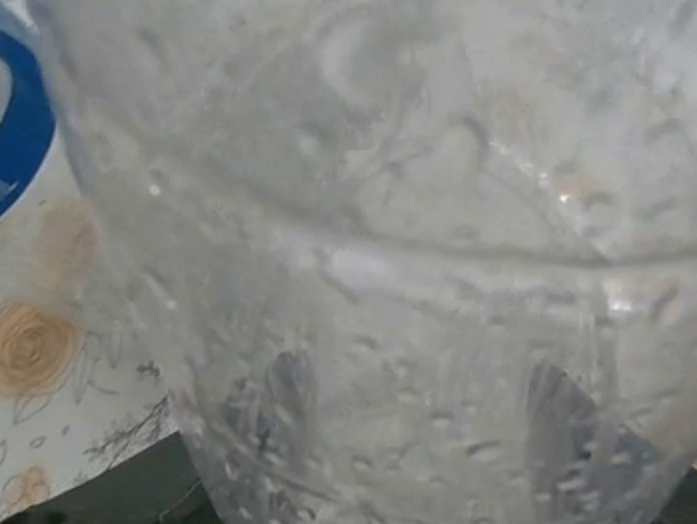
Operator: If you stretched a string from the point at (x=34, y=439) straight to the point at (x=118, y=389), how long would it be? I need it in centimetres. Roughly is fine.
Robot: 3 cm
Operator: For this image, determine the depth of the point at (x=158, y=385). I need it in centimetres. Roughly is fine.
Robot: 27 cm
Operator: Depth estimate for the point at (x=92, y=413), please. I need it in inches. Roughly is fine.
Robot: 11 in
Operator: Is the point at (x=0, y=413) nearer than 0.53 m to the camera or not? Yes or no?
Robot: yes
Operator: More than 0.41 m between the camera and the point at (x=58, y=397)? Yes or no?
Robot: no
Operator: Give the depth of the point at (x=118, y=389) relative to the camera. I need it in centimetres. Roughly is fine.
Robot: 28 cm
